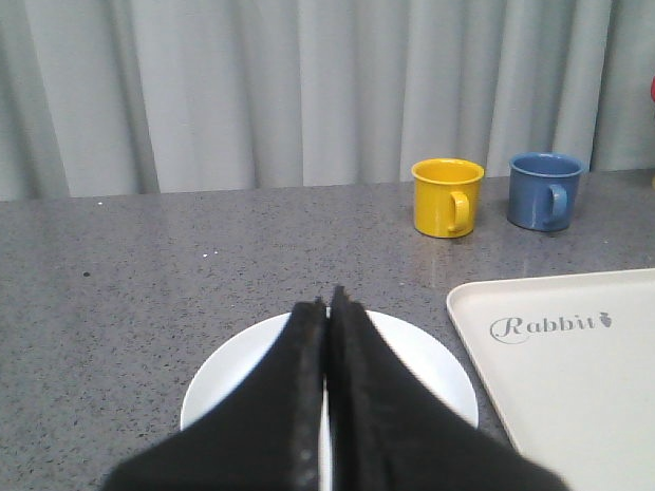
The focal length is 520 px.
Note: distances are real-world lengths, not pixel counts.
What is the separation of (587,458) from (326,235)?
1.122 feet

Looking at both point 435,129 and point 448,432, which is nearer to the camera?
point 448,432

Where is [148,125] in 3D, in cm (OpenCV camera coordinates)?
(-23.5, -15.8, 67.8)

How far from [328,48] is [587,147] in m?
0.393

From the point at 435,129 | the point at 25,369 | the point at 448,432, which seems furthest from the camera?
the point at 435,129

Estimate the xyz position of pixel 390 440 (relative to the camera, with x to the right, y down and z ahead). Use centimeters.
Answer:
(0.8, 2.5, 6.8)

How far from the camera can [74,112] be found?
65.4 cm

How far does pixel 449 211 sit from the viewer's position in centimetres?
54.8

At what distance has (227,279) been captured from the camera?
508 millimetres

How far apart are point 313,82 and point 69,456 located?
0.492 m

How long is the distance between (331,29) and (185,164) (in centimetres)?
26.2

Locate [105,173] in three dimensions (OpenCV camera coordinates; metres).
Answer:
(-0.298, -0.097, 0.696)

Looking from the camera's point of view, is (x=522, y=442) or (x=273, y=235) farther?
(x=273, y=235)

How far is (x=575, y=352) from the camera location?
391 mm

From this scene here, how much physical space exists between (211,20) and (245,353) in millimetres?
425

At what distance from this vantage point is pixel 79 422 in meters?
0.354

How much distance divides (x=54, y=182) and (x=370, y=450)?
2.474 feet

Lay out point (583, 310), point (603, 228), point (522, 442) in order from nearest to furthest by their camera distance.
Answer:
point (522, 442)
point (583, 310)
point (603, 228)

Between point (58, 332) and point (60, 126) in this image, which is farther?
point (60, 126)

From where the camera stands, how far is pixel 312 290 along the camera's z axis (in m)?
0.487

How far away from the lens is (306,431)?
0.070 meters

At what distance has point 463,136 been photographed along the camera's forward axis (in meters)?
0.722

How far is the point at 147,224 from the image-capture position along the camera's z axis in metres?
0.626
